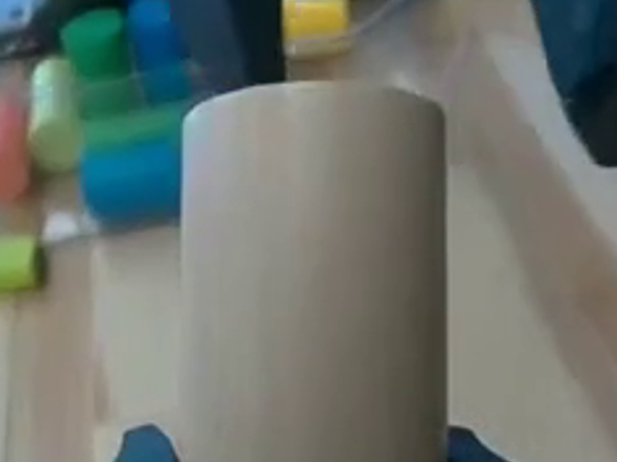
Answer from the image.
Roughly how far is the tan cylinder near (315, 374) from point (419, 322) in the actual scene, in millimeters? 13 mm
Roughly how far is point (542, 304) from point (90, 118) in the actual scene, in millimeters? 226 mm
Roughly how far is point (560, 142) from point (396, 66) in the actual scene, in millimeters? 107 mm
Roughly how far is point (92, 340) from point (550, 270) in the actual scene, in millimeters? 194 mm
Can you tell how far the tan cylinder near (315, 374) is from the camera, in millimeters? 84 mm
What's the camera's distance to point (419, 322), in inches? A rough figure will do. 4 in
